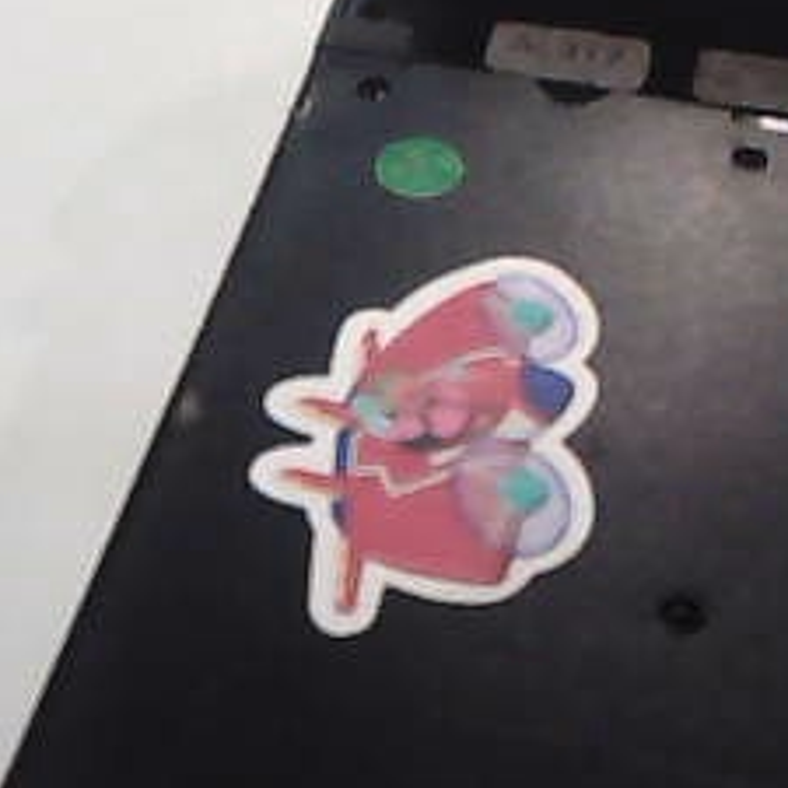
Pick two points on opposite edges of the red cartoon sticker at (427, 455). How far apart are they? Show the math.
Physical size ≈ 3.4 cm
Edges: (301, 509), (592, 387)
Size in the image = √((592 - 301)² + (509 - 387)²) = 316 px
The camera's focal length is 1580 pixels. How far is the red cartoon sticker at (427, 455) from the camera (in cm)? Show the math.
Depth = focal length × physical size / size in the image = 1580 × 3.4 / 316 = 17.0 cm
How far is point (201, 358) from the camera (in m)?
0.171
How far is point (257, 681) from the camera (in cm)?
14.5
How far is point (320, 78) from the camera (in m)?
0.200
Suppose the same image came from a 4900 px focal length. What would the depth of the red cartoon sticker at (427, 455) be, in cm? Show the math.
Depth = focal length × physical size / size in the image = 4900 × 3.4 / 316 = 52.7 cm
